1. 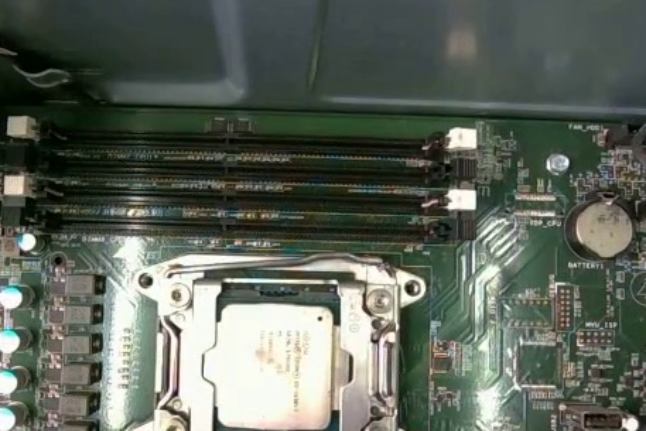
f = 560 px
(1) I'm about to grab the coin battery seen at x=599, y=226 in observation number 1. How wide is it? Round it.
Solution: approximately 0.02 m
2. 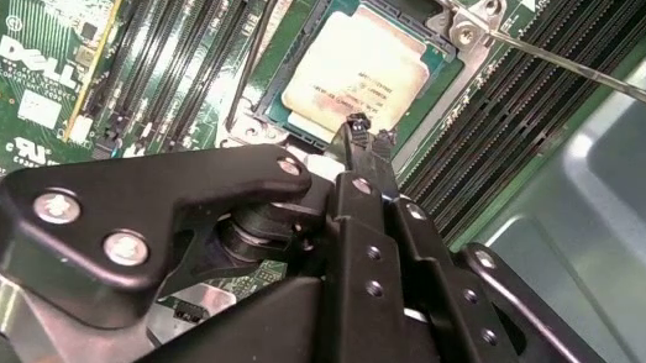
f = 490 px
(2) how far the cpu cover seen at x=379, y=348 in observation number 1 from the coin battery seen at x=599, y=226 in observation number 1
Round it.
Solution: approximately 0.09 m
